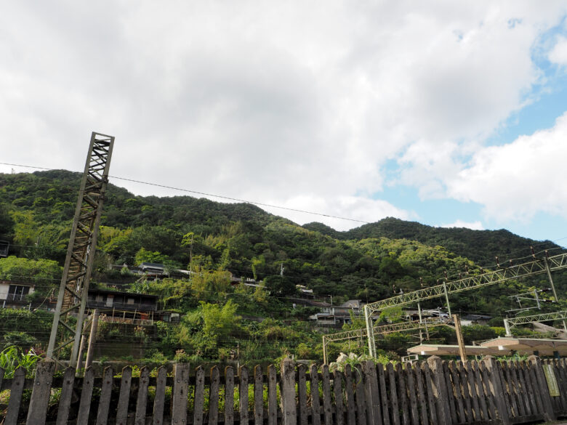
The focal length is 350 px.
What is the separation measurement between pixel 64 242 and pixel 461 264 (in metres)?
56.8

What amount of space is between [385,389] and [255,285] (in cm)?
4754

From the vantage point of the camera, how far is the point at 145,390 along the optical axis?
3.39 metres

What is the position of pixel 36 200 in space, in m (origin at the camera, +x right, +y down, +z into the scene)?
(-38.32, -1.81, 55.06)

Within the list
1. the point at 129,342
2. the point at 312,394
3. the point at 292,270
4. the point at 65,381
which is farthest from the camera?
the point at 292,270

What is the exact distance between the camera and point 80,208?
9812 mm

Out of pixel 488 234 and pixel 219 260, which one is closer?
pixel 219 260

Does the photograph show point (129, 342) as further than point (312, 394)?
Yes

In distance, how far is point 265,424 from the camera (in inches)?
152

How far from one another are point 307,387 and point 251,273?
5481 centimetres

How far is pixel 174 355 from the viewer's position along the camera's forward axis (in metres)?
27.4

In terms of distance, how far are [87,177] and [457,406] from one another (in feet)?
34.1

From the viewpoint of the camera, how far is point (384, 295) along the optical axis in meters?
57.6

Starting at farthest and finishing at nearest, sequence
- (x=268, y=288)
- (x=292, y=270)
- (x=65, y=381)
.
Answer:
(x=292, y=270), (x=268, y=288), (x=65, y=381)

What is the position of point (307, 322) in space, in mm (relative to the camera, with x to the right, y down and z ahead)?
(2940, 13252, 42812)

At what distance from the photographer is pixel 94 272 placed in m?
41.6

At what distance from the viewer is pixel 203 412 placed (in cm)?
357

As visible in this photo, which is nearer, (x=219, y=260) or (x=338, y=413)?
(x=338, y=413)

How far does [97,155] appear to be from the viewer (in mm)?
10734

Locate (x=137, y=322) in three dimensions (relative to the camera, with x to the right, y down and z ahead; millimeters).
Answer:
(-12278, 9308, 29875)

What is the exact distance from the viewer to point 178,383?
3559 millimetres

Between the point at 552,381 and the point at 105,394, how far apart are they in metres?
7.71

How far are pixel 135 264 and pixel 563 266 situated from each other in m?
48.8
